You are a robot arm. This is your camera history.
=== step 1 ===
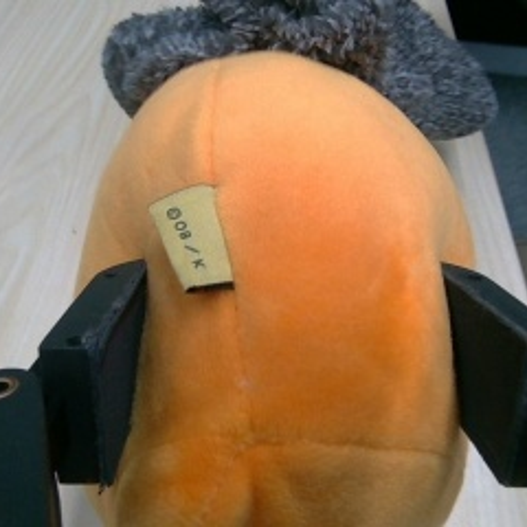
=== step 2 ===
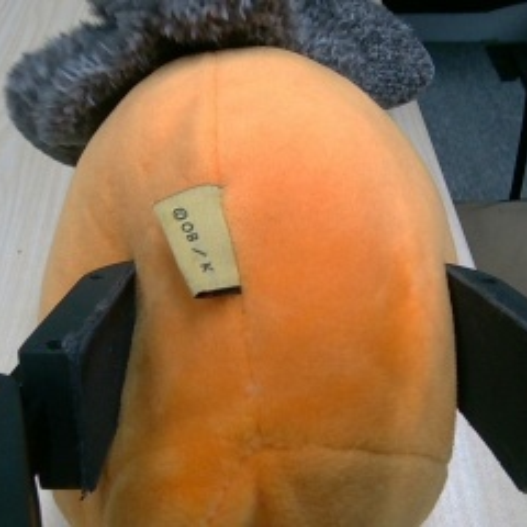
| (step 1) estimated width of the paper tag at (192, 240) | 0.010 meters |
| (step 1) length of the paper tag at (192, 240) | 0.017 meters |
